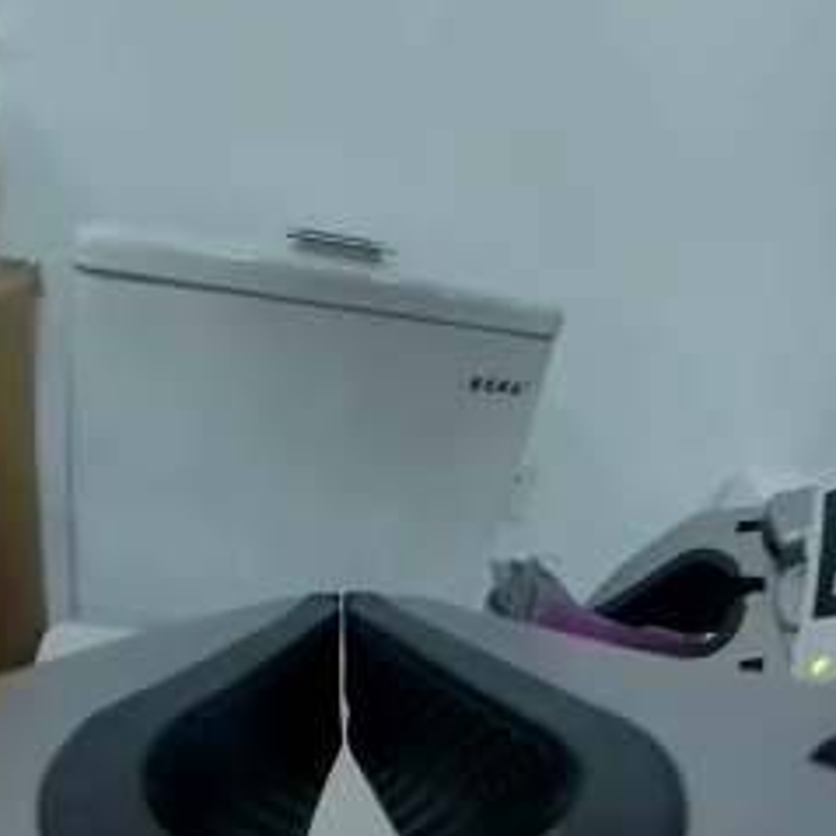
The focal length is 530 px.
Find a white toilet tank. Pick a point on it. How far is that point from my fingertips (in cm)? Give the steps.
Where the fingertips would meet: at (378, 592), depth: about 11.0 cm
White toilet tank: at (285, 418), depth: about 36.2 cm
Ahead = object depth - fingertip depth = 36.2 - 11.0 = 25.2 cm
Right of the fingertips: about -4.8 cm
Down from the fingertips: about -0.6 cm
Total distance = sqrt(ahead^2 + right^2 + down^2) = sqrt(25.2^2 + (-4.8)^2 + (-0.6)^2) = 25.7 cm
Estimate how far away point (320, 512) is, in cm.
38.8
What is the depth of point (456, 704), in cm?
7.2
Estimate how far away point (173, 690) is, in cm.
6.8
